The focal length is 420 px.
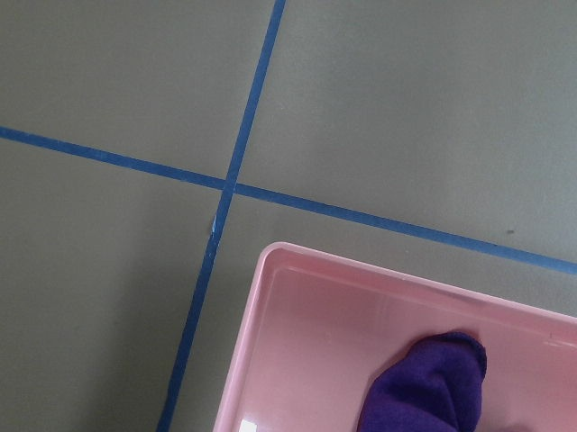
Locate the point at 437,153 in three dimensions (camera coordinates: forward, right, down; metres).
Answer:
(0.389, 0.138, -0.057)

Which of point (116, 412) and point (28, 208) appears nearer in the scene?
point (116, 412)

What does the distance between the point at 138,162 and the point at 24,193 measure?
0.103 metres

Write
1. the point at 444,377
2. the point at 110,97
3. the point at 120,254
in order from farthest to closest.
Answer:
the point at 110,97 → the point at 120,254 → the point at 444,377

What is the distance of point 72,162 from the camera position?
376 mm

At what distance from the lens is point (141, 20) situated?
1.318ft

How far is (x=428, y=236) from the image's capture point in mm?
375

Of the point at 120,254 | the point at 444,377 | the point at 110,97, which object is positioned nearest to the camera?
the point at 444,377

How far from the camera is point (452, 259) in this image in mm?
372

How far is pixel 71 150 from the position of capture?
0.378 metres

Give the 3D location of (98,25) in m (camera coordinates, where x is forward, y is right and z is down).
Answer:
(0.400, -0.183, -0.182)

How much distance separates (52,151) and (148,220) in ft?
0.357

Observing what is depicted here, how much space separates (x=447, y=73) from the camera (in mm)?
403

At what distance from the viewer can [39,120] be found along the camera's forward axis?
38.2 cm

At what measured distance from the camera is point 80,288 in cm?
35.8

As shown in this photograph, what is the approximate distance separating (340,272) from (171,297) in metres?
0.146

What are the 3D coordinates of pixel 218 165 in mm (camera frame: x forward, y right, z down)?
(380, -65, -45)

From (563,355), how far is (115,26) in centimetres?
50.6

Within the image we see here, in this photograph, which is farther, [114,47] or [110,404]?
[114,47]

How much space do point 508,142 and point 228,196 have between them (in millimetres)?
268

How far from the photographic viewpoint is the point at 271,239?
370mm

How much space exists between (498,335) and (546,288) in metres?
0.063
